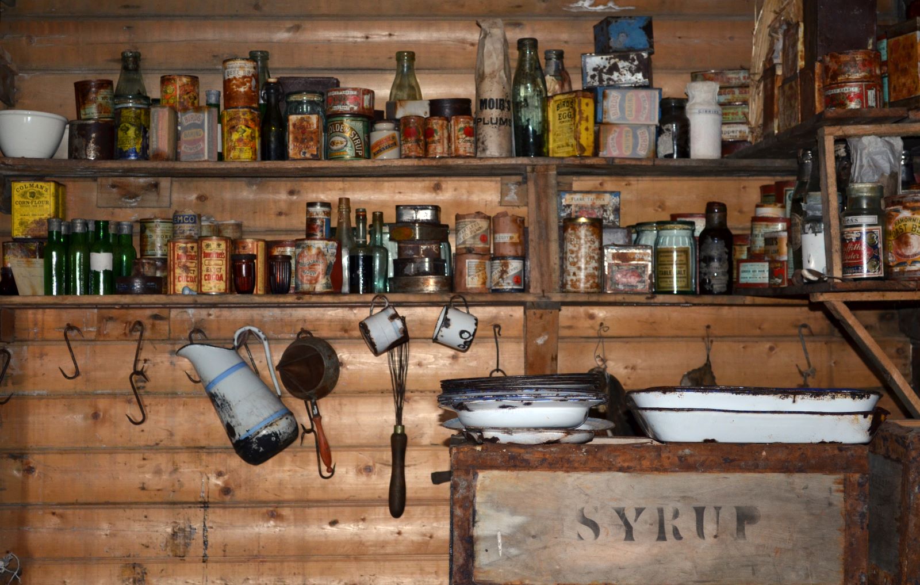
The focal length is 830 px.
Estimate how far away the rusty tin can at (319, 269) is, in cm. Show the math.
Edge pixels: (316, 239), (316, 292)
Real size ≈ 11.9 cm
Apparent size = 292 - 239 = 53 px
Distance from the camera = focal length * real size / apparent size = 830 * 11.9 / 53 = 186.4 cm
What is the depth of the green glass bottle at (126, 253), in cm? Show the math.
Edge pixels: (126, 221), (124, 277)
Real size ≈ 13.1 cm
Apparent size = sqrt((126 - 124)^2 + (277 - 221)^2) = 56 px
Distance from the camera = focal length * real size / apparent size = 830 * 13.1 / 56 = 194.2 cm
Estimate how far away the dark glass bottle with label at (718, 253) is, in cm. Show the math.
Edge pixels: (715, 201), (715, 294)
Real size ≈ 21.4 cm
Apparent size = 294 - 201 = 93 px
Distance from the camera = focal length * real size / apparent size = 830 * 21.4 / 93 = 191.0 cm
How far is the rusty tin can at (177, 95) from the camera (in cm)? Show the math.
Edge pixels: (160, 92), (199, 92)
Real size ≈ 9.1 cm
Apparent size = 199 - 160 = 39 px
Distance from the camera = focal length * real size / apparent size = 830 * 9.1 / 39 = 193.7 cm
